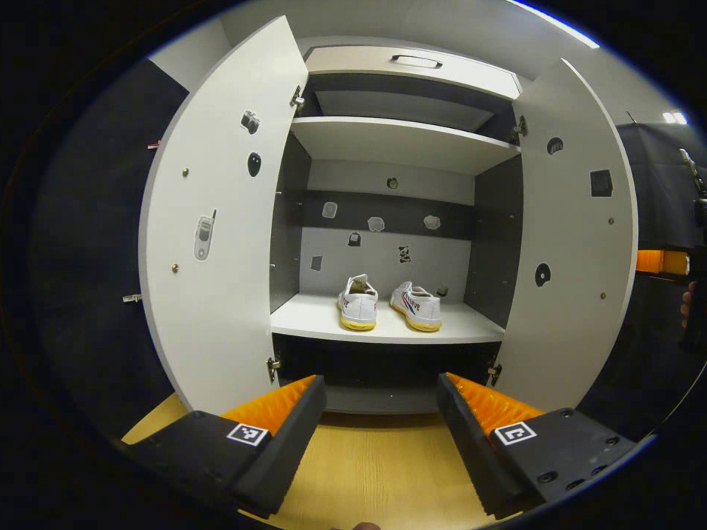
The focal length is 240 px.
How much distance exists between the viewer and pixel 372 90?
463 millimetres

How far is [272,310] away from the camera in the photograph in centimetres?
46.8

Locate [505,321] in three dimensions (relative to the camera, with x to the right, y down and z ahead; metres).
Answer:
(0.307, 0.134, 0.400)

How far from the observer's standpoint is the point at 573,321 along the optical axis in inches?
8.10

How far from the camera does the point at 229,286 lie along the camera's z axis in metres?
0.280

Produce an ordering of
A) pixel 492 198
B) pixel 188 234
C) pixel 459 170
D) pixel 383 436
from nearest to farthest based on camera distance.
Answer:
pixel 188 234
pixel 383 436
pixel 492 198
pixel 459 170

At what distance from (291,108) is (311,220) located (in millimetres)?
368

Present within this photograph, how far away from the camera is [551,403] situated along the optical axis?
191 mm

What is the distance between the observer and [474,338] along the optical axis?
1.234ft

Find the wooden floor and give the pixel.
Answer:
(374,465)

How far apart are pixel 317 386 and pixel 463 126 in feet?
2.643

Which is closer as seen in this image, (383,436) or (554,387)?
(554,387)

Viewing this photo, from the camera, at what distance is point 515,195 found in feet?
1.277

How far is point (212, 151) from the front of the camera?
195mm

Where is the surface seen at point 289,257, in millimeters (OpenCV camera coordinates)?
(-161, -20, 575)

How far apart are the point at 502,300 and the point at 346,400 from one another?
0.411 metres

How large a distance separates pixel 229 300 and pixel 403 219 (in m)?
0.511

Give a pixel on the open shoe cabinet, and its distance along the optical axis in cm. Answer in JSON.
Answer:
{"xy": [392, 139], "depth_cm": 46.9}

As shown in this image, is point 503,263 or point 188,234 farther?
point 503,263
